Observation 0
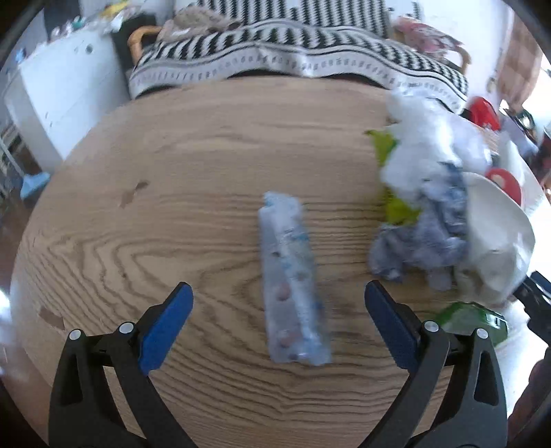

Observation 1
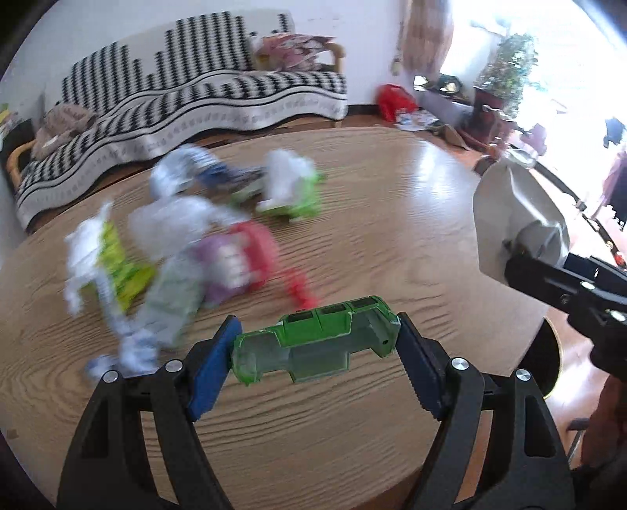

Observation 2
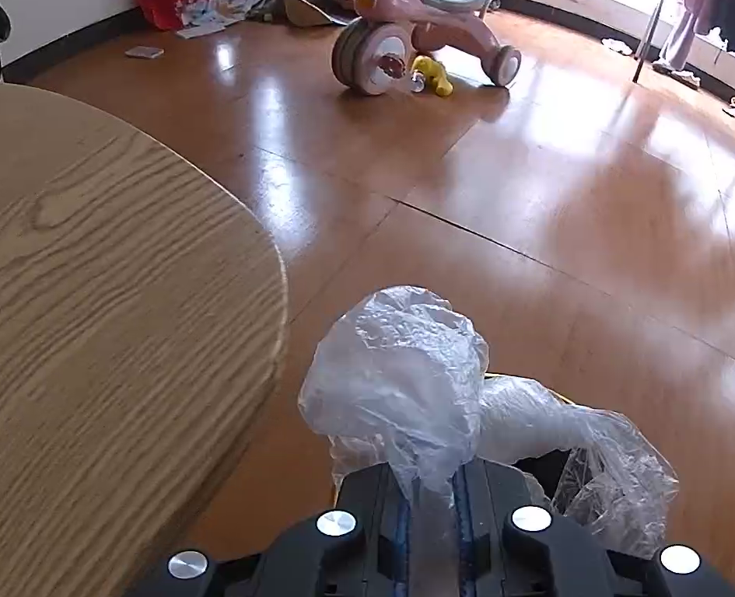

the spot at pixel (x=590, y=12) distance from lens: 226.2 cm
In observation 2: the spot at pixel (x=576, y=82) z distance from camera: 164.9 cm
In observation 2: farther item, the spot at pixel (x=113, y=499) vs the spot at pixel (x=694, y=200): The spot at pixel (x=694, y=200)
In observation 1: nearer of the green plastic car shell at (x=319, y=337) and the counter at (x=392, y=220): The green plastic car shell
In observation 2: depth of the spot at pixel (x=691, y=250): 97.5 cm
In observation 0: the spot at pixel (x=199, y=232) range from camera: 15.3 cm
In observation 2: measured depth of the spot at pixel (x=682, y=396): 68.2 cm
